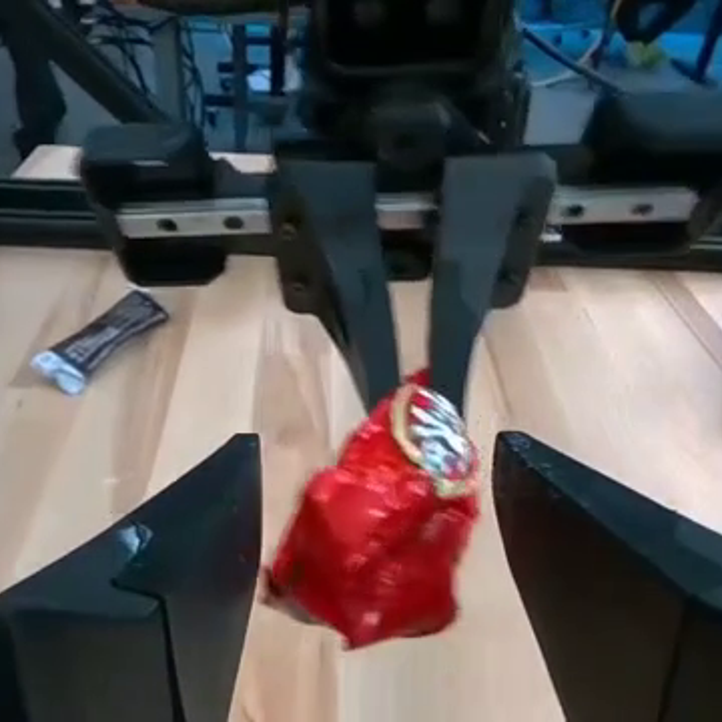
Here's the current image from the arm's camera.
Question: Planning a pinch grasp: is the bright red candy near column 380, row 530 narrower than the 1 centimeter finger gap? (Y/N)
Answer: N

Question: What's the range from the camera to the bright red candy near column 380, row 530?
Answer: 93 millimeters

